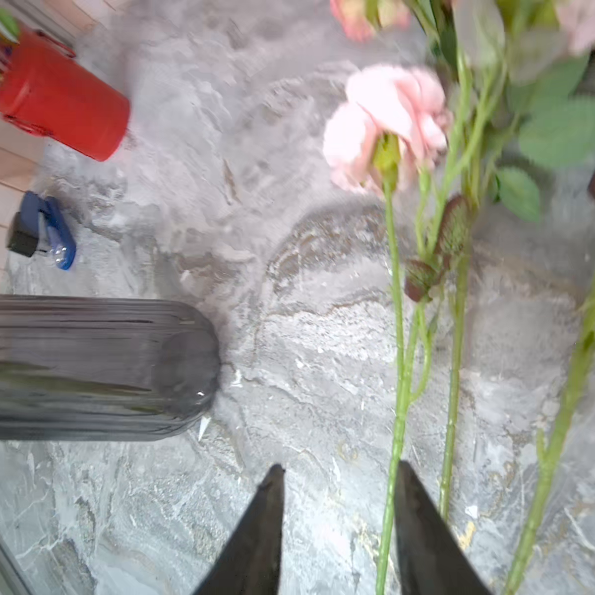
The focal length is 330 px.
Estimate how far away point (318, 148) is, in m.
0.271
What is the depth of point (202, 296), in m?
0.306
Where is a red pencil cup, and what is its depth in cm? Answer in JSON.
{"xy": [49, 95], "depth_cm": 37.5}
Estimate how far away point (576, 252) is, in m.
0.170
